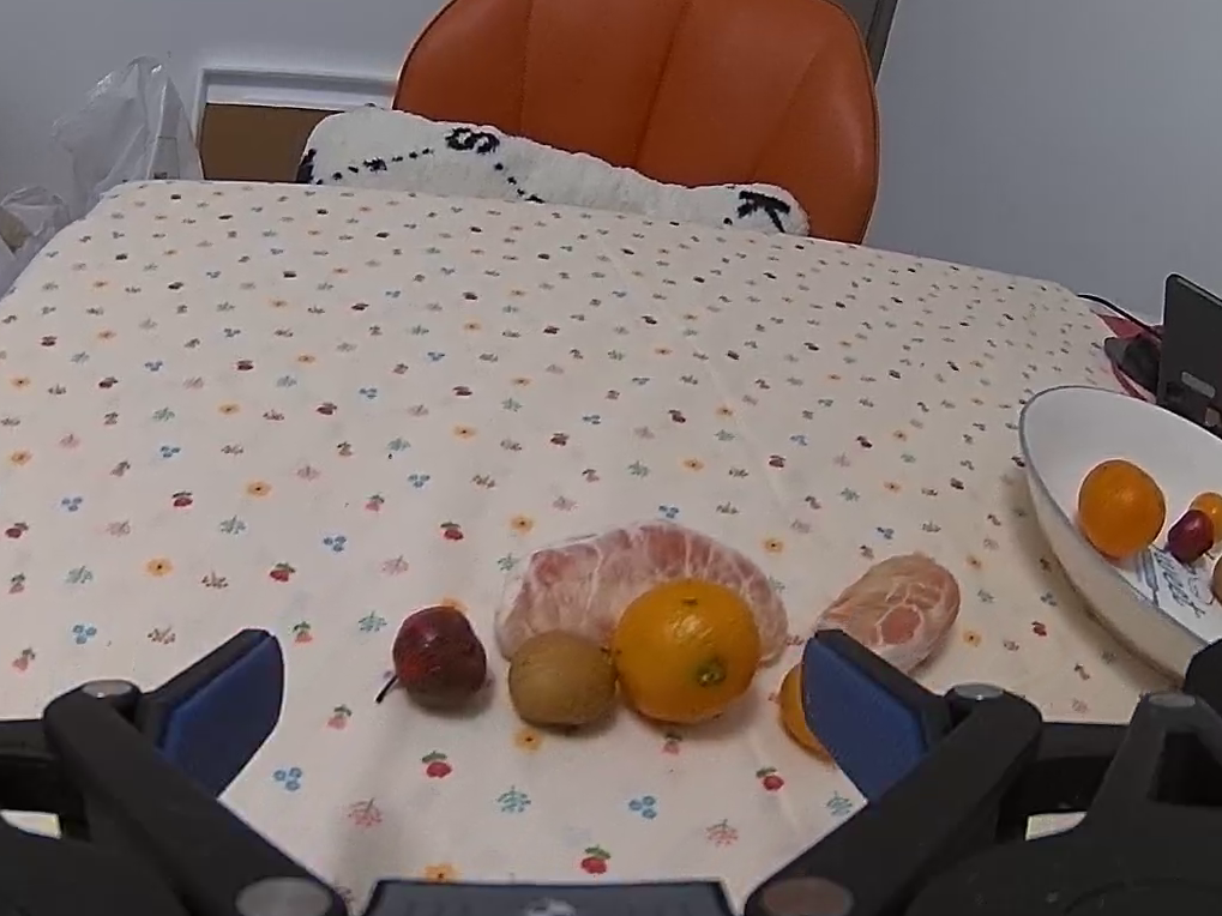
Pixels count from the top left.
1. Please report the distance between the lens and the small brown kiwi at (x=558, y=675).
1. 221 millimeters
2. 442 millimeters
1
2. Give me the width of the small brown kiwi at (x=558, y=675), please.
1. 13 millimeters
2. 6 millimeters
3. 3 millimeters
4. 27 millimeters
4
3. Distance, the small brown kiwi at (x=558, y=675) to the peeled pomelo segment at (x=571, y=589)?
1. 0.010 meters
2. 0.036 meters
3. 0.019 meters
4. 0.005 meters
2
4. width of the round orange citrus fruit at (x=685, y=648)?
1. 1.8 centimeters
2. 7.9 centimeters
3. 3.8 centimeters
3
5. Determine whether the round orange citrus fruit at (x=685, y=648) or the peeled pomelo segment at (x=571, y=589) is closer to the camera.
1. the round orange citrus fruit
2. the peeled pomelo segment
1
